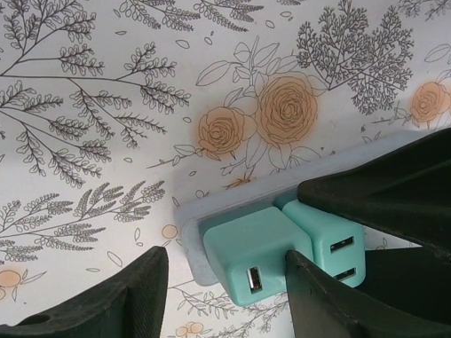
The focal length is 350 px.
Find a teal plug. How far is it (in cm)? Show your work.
Position in the image: (246, 247)
Opposite edges: (246, 216), (276, 294)
Span in the image = √((276 - 246)² + (294 - 216)²) = 84 px
True span ≈ 3.9 cm
Depth = focal length × true span / span in the image = 350 × 3.9 / 84 = 16.2 cm
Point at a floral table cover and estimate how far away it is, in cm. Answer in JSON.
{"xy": [96, 113], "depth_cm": 17.1}
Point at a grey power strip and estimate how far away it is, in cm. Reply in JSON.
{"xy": [262, 191], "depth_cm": 20.1}
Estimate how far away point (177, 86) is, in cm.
17.8
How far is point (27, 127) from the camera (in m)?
0.163
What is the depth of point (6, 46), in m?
0.149
